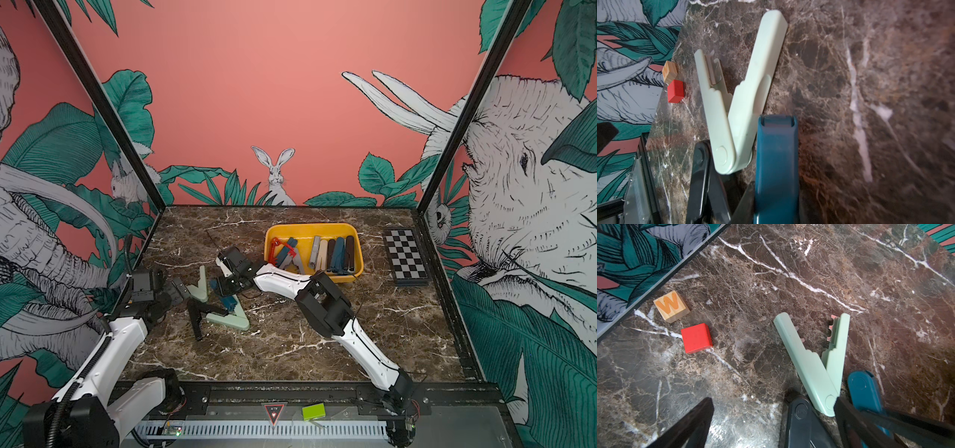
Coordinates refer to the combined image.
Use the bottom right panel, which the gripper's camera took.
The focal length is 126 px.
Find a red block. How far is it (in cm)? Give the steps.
Position in the image: (697, 338)
Edge pixels: (693, 326), (700, 351)
Size in pixels = √((700 - 693)² + (351 - 326)²) = 26 px
Real size ≈ 3.2 cm
Depth = focal length × real size / size in pixels = 126 × 3.2 / 26 = 15.5 cm
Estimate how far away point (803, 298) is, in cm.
21.6
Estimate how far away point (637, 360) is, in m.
0.16
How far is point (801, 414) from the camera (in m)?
0.15
